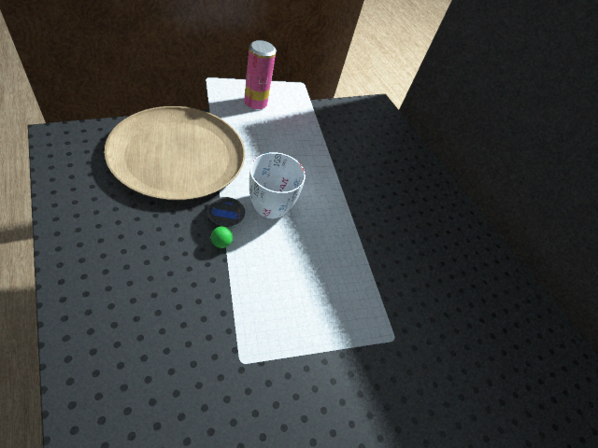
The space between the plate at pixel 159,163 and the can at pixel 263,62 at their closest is 90 millimeters.
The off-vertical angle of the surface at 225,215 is 90°.
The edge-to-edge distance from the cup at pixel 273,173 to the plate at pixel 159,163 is 39 millimeters.
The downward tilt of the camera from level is 51°.
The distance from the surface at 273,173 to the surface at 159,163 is 208 millimeters.
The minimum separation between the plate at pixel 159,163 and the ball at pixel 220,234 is 71 millimeters.
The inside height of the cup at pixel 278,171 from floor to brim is 83 millimeters.
